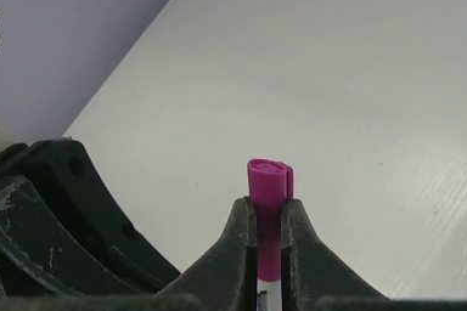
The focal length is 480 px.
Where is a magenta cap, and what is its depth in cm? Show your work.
Position in the image: (270, 177)
Edges: (269, 160), (269, 281)
Apparent span = 281 - 160 = 121 px
True span ≈ 3.6 cm
Distance from the camera = focal length * true span / apparent span = 480 * 3.6 / 121 = 14.3 cm
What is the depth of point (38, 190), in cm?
16.6
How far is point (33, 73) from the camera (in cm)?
64.8
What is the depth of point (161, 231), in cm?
46.0
